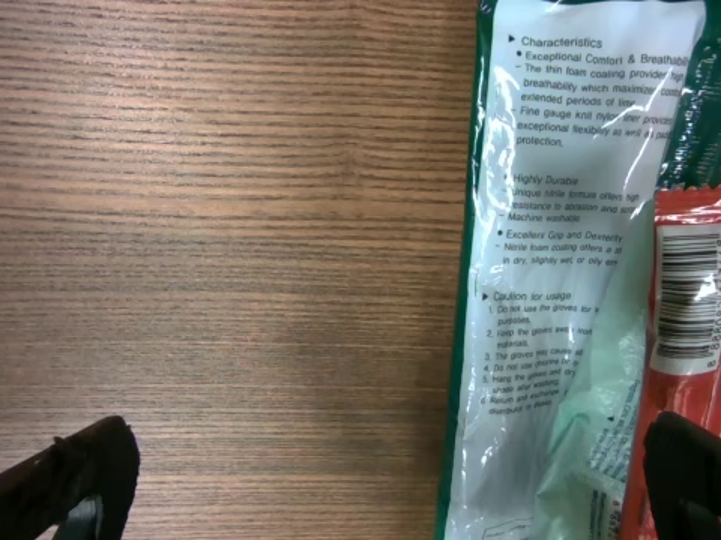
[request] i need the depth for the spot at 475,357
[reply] 0.139 m, roughly.
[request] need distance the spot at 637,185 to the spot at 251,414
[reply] It's about 0.136 m.
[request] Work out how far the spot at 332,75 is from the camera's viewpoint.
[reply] The spot at 332,75 sits about 0.136 m away.
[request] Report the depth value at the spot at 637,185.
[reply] Maybe 0.127 m.
